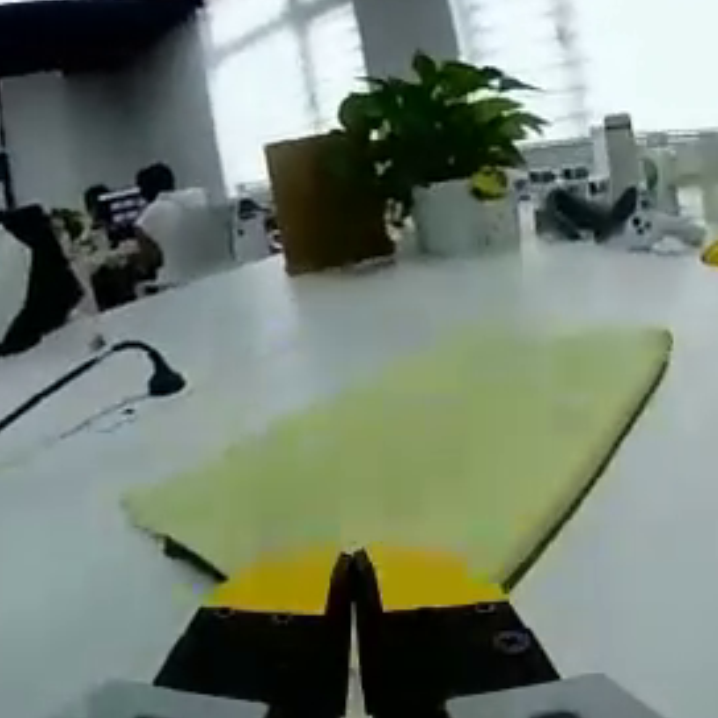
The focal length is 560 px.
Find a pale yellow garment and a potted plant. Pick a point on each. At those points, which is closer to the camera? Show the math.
Pale yellow garment: at (465, 452), depth ≈ 31.1 cm
Potted plant: at (431, 135), depth ≈ 94.2 cm
Comparison: 31.1 < 94.2
Closer to the camera: pale yellow garment
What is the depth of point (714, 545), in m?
0.192
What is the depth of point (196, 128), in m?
4.414
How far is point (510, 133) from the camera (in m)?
0.975
